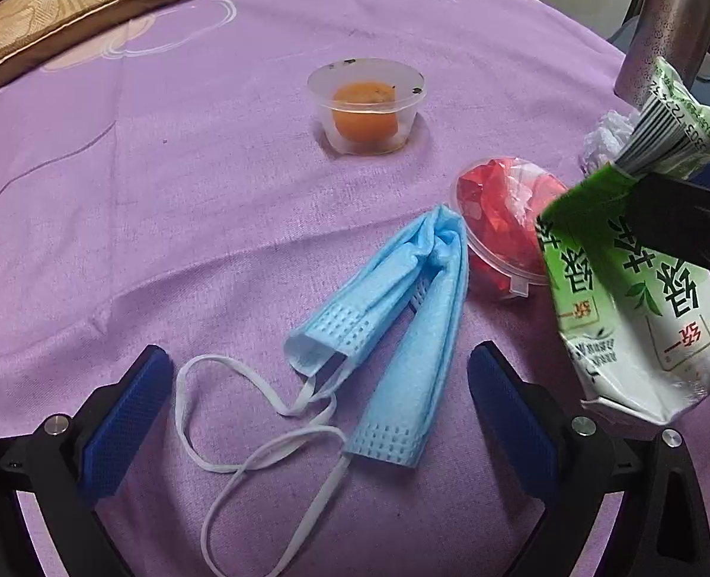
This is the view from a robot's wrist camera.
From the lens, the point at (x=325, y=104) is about 144 mm away.
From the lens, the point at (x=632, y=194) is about 91 mm away.
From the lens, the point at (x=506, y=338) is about 125 mm away.
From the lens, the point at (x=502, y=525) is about 92 mm away.
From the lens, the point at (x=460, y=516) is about 94 mm away.
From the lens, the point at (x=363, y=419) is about 88 mm away.
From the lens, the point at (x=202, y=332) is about 116 mm away.
